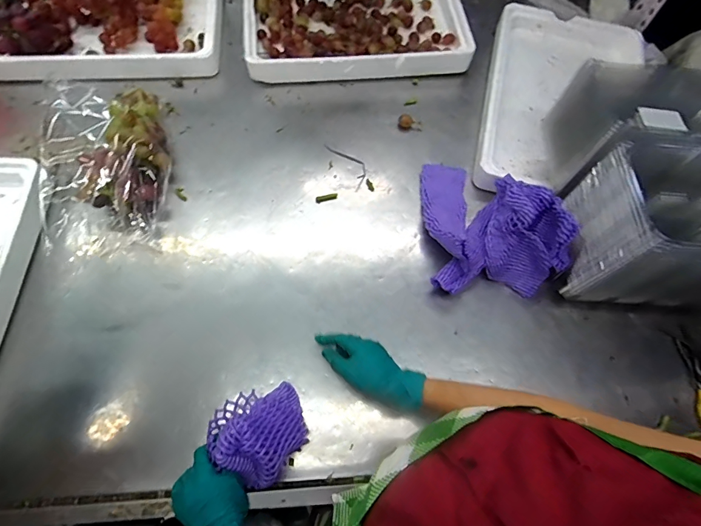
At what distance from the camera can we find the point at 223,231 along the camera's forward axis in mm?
685

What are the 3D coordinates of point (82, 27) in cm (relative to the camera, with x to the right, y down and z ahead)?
(-60.5, -53.2, 88.2)

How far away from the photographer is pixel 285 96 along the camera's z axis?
0.840m

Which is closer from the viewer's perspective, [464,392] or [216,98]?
[464,392]

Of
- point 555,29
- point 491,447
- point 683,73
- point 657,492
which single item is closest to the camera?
point 657,492

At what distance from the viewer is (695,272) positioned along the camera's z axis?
1.565 feet

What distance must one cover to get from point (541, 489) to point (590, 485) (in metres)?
0.026

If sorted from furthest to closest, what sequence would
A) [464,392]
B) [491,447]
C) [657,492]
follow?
[464,392] > [491,447] > [657,492]

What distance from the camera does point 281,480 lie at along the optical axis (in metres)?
0.523

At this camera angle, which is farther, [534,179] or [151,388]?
[534,179]

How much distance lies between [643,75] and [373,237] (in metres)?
0.509

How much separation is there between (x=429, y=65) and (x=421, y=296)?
532 millimetres

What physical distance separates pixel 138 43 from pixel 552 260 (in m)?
0.958

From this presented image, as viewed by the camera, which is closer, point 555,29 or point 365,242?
point 365,242

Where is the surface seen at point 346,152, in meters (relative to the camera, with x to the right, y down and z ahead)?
(-0.008, -0.219, 0.775)

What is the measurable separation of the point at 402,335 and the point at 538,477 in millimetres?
382

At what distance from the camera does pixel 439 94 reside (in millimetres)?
869

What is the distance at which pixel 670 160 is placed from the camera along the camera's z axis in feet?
1.775

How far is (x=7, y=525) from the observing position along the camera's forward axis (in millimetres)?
498

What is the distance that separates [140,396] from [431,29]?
974 mm

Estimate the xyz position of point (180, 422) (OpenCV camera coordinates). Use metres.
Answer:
(-0.245, 0.230, 0.562)

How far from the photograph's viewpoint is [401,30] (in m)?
0.915

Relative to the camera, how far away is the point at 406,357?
60.3 centimetres
